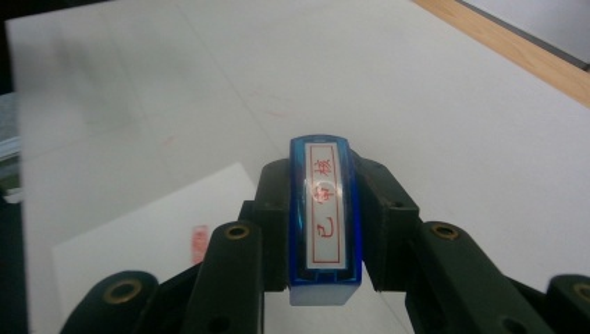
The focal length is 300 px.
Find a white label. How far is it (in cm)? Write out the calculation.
Pixel: (324, 208)
Opposite edges: (324, 143), (326, 267)
Apparent size = sqrt((326 - 324)^2 + (267 - 143)^2) = 124 px
Real size: about 3.7 cm
Distance from the camera = focal length * real size / apparent size = 300 * 3.7 / 124 = 9.0 cm
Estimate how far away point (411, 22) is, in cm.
40.0
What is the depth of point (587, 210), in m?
0.238
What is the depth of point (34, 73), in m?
0.327
